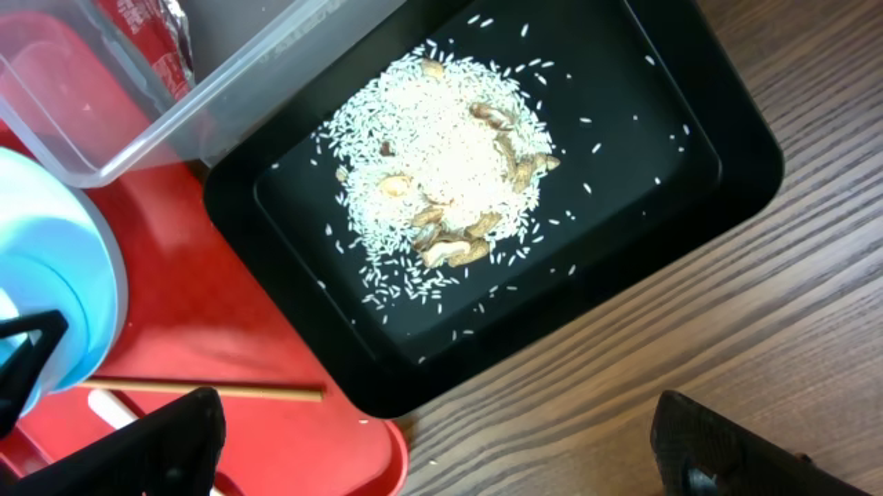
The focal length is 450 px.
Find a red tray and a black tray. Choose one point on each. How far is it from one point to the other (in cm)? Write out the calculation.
Red tray: at (207, 332), depth ≈ 32.4 cm
Black tray: at (396, 363), depth ≈ 30.9 cm
Difference across the image ≈ 14.0 cm
Depth difference = 32.4 - 30.9 = 1.5 cm
Distance = √(difference across the image² + depth difference²) = √(14.0² + 1.5²) = 14.1 cm
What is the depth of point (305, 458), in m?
0.34
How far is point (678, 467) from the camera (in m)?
0.09
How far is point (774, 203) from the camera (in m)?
0.26
